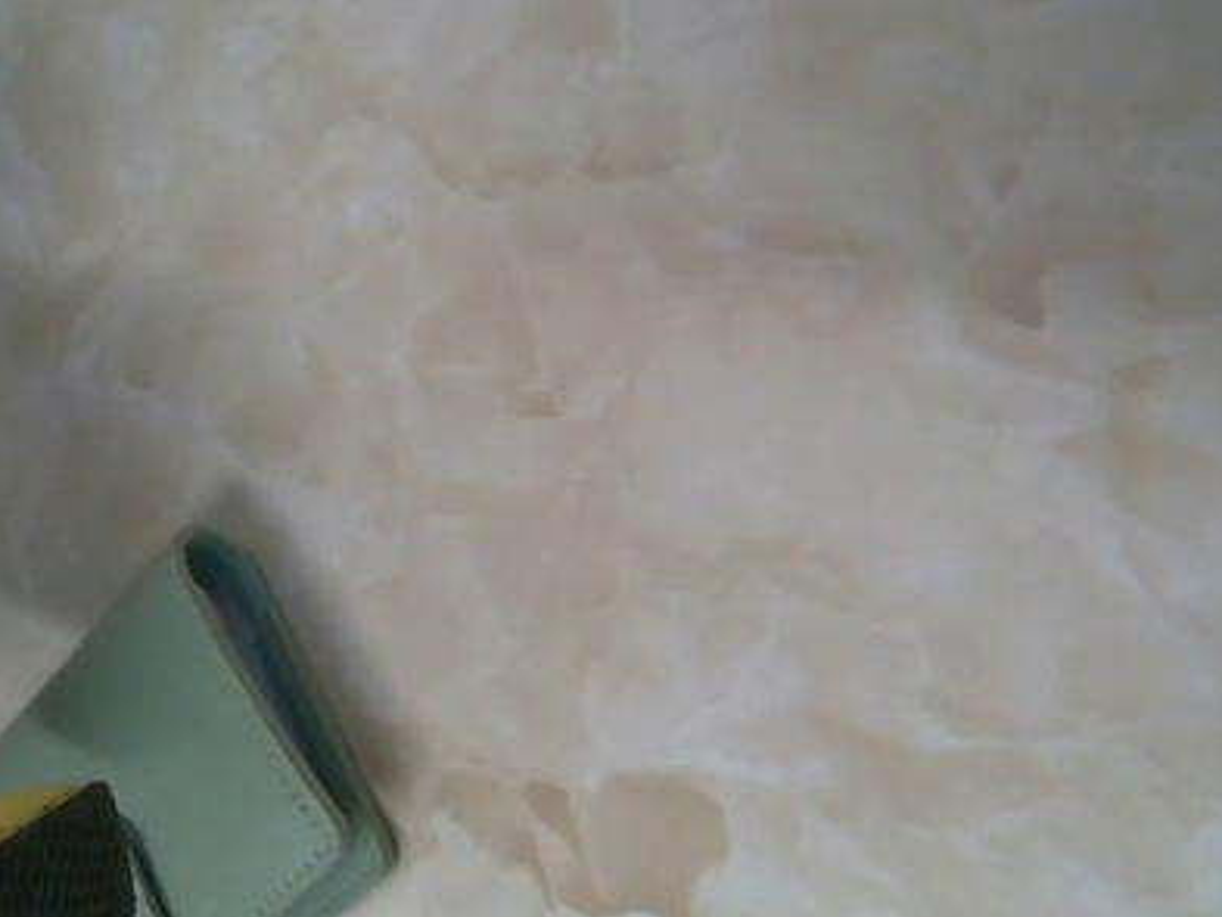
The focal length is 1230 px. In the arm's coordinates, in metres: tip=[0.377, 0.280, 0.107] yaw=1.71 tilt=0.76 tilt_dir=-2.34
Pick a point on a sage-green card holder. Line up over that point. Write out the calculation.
Sage-green card holder: pixel (181, 704)
Spot straight below the gripper: (1028, 701)
Gap right in the image ≈ -0.150 m
Gap up in the image ≈ -0.007 m
Image right, in the arm's axes = (cos(yaw), sin(yaw)) = (cos(1.71), sin(1.71)) = (-0.139, 0.990)
Image up, in the arm's axes = (-sin(yaw), cos(yaw)) = (-0.990, -0.139)
Move = gap right × image right + gap up × image up = -0.150 × (-0.139, 0.990) + (-0.007) × (-0.990, -0.139) = (0.028, -0.148) m
Target = tip + move = (0.377, 0.280) + (0.028, -0.148) = (0.405, 0.132) m
Length of the move = √(0.028² + (-0.148)²) = 0.151 m
Lined up before moving (within 0.02 m)? 0.151 ≥ 0.02, so no
